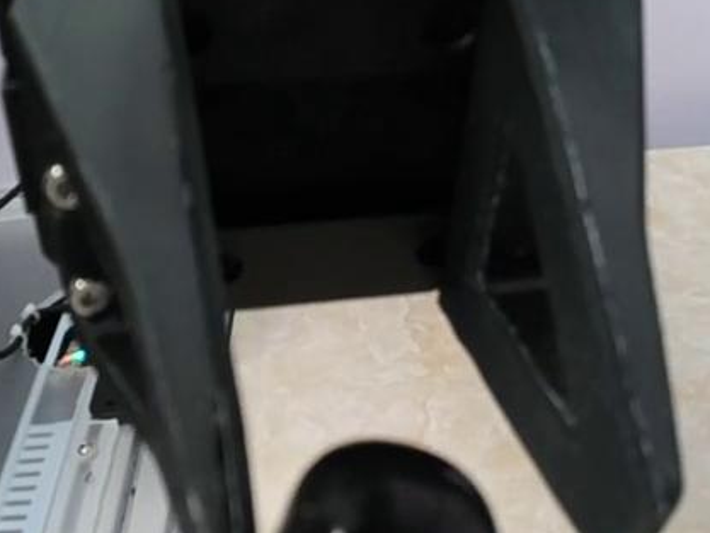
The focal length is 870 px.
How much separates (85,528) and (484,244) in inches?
15.29

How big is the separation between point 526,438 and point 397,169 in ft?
0.165

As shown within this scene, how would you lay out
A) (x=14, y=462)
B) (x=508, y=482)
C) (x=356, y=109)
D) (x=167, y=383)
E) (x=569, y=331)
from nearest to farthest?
(x=167, y=383), (x=569, y=331), (x=356, y=109), (x=508, y=482), (x=14, y=462)

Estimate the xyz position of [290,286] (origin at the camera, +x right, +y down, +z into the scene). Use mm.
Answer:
(-11, 4, 153)

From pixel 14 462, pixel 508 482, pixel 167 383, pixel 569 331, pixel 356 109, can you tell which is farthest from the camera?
pixel 14 462

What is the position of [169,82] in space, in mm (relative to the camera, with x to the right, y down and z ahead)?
(-22, -22, 100)

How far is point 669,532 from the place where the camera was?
0.413 m

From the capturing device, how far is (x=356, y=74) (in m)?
0.127

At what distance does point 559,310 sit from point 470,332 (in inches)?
1.55

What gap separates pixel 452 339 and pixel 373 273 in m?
0.403

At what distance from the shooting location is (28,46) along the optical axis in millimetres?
101

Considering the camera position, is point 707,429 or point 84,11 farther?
point 707,429

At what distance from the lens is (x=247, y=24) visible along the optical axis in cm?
11.8

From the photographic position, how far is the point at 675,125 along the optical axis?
0.761m

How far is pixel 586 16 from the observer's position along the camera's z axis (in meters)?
0.114

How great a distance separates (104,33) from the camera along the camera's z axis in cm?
10.2

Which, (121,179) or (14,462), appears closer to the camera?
(121,179)

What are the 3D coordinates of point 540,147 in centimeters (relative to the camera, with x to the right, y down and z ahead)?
(2.4, -1.5, 11.0)

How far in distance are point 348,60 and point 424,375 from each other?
1.365 ft

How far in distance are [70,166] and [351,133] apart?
2.08 inches

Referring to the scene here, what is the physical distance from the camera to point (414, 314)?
1.889 ft

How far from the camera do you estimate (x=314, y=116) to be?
0.135 m

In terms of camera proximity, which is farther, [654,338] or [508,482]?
[508,482]
